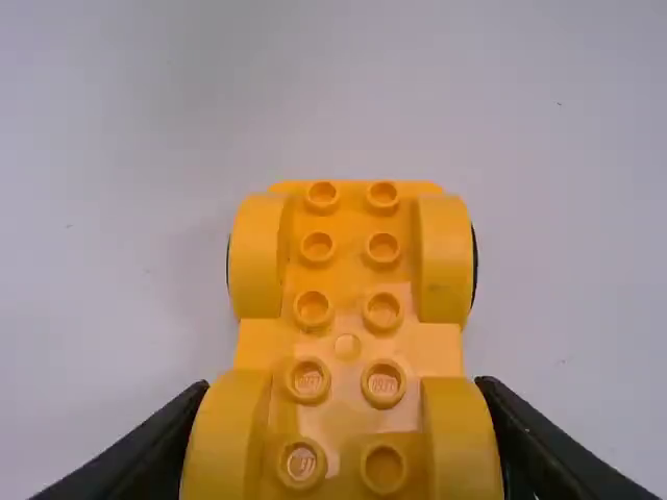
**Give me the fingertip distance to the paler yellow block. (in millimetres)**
10 millimeters

